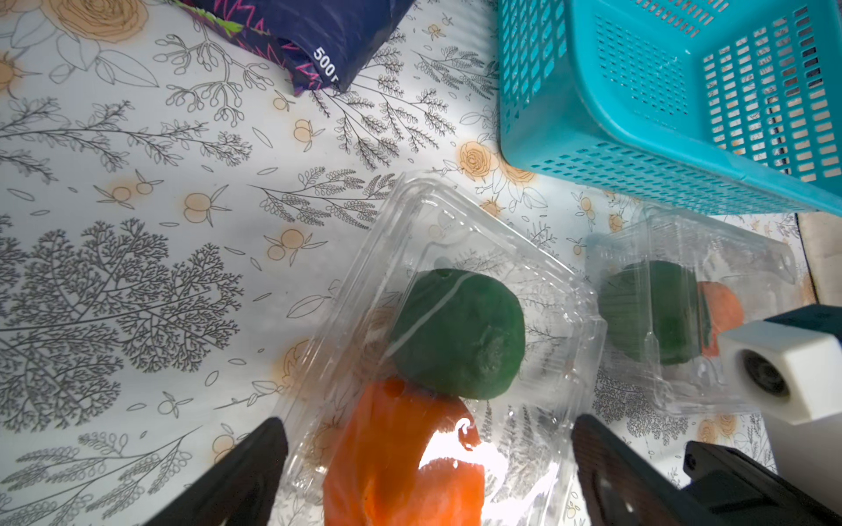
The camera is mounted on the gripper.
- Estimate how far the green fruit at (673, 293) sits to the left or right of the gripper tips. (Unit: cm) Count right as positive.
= +17.8
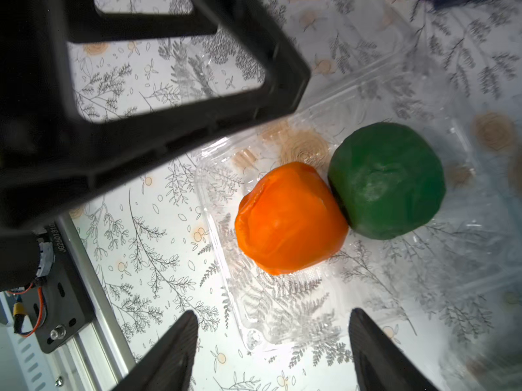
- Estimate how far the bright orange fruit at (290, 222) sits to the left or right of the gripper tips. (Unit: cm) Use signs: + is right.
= +1.1
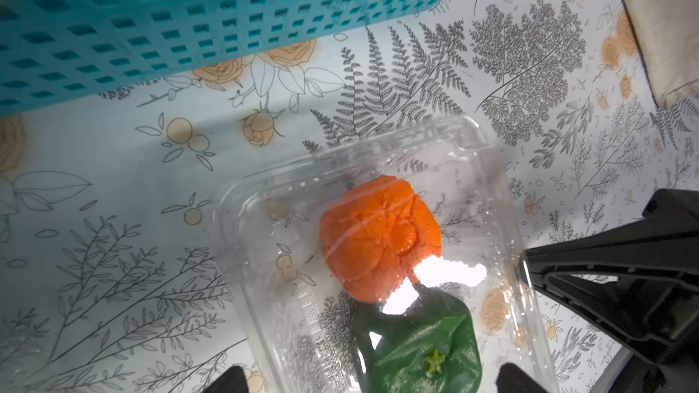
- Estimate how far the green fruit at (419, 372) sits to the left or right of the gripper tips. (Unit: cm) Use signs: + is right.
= +2.6
